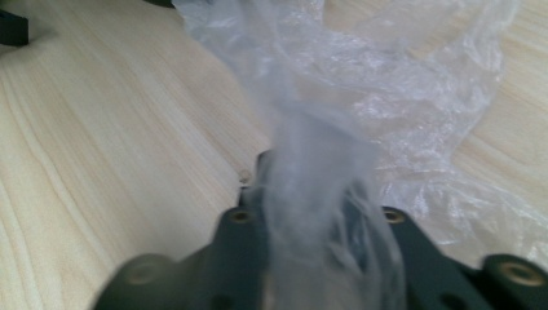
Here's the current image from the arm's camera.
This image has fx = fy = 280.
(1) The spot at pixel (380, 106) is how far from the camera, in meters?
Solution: 0.114 m.
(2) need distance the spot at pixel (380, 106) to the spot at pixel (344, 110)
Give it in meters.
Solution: 0.014 m.
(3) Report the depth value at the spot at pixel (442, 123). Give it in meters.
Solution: 0.104 m.
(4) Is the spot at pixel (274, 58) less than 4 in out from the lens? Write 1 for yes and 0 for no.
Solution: 0
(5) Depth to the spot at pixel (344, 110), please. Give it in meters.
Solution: 0.118 m.
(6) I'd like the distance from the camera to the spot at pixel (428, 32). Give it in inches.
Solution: 5.6 in.
